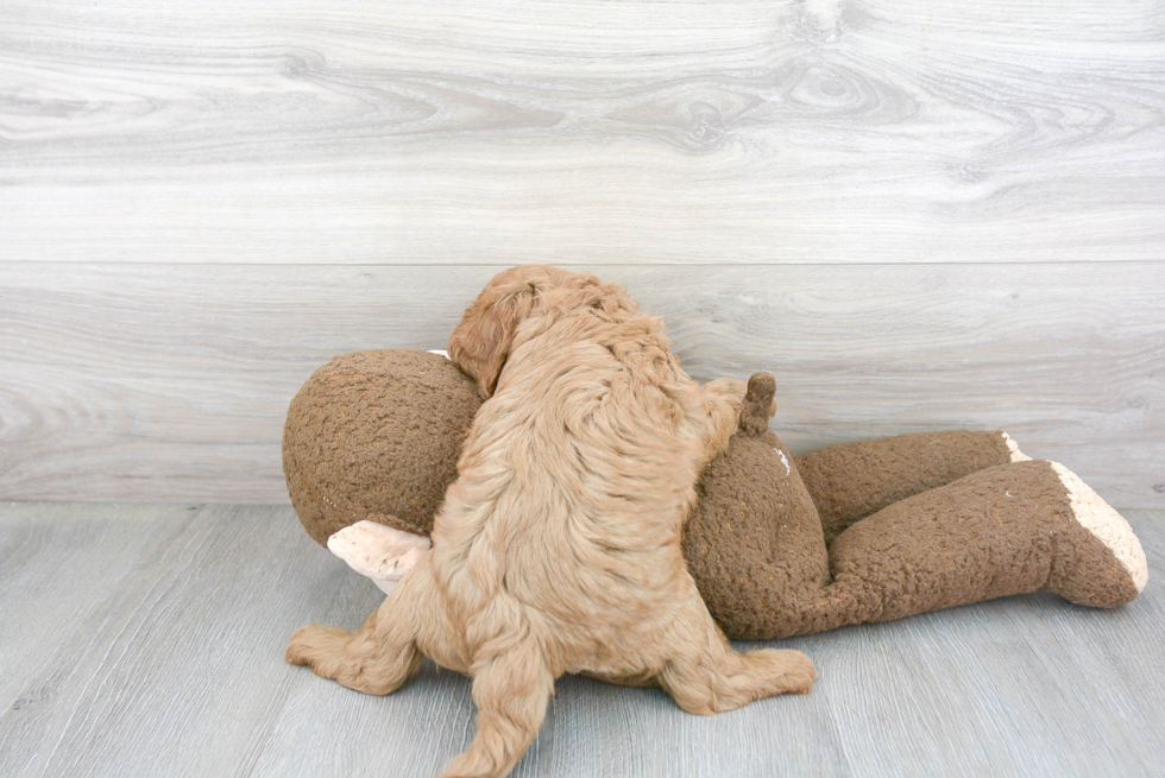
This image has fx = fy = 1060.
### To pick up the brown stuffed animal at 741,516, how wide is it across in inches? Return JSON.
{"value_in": 7.4}

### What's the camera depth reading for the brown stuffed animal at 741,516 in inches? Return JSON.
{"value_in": 29.2}

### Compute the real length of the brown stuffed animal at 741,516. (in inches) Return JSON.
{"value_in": 24.4}

